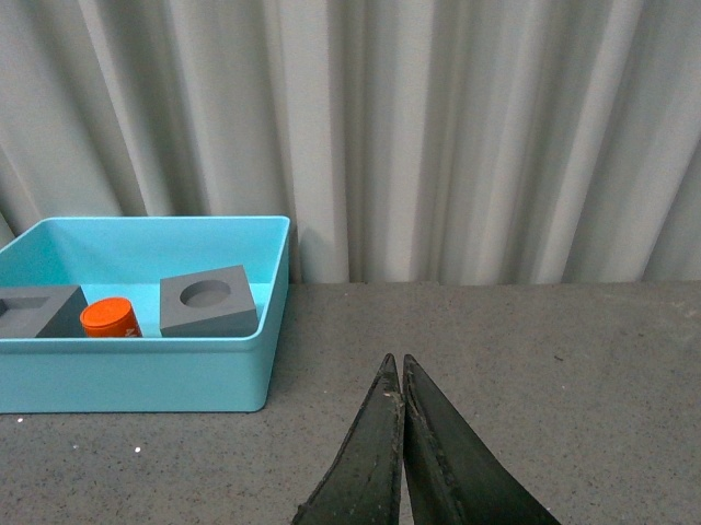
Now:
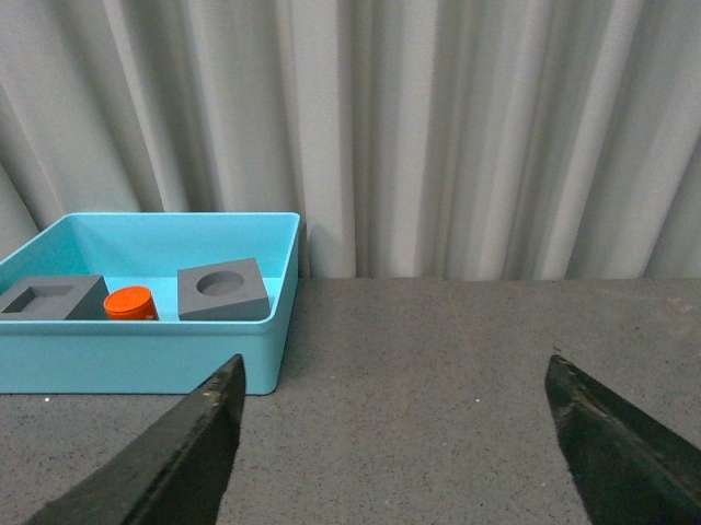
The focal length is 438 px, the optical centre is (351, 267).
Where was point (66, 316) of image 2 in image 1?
[38, 332]
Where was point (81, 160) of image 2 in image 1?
[57, 162]
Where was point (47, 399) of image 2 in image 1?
[20, 420]
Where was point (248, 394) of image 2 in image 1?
[235, 411]
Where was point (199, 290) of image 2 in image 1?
[183, 301]
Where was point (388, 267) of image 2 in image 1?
[382, 271]
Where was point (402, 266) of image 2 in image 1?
[397, 270]
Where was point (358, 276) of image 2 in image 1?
[351, 280]
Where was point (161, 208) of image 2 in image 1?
[144, 211]
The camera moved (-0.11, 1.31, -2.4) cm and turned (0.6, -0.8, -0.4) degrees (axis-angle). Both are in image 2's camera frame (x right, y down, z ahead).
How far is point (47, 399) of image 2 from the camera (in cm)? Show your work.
In image 1: (20, 420)
Lens distortion: small
With the camera's turn undone = (20, 420) rotated by (-0.6, 0.8, 0.4) degrees = (27, 421)
Shift in y = 421 - 399 = 22 px
Pixels from centre = 421 - 267 = 154 px
Depth = (focal length · move down - pixels from centre · move ahead) / shift = (438 · 1.31 - 154 · (-2.4)) / 22 = (573.78 - (-369.6)) / 22 = 943.38 / 22 = 42.9 cm
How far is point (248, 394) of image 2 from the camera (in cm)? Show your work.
In image 1: (235, 411)
Lens distortion: small
With the camera's turn undone = (235, 411) rotated by (-0.6, 0.8, 0.4) degrees = (240, 415)
Shift in y = 415 - 394 = 21 px
Pixels from centre = 415 - 267 = 148 px
Depth = (focal length · move down - pixels from centre · move ahead) / shift = (438 · 1.31 - 148 · (-2.4)) / 21 = (573.78 - (-355.2)) / 21 = 928.98 / 21 = 44.2 cm
